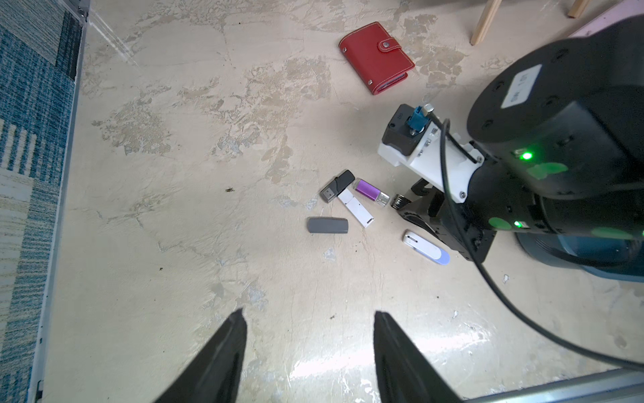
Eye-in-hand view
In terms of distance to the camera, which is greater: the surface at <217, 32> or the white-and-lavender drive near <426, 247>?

surface at <217, 32>

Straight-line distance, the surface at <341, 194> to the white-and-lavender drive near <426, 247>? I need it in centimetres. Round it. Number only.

13

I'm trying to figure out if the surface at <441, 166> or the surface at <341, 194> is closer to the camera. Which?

surface at <441, 166>

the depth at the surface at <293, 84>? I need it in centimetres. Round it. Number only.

37

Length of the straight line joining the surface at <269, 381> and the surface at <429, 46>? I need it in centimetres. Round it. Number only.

52

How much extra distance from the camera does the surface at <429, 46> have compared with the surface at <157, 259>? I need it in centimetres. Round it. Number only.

8

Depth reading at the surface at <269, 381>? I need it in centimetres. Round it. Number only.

27

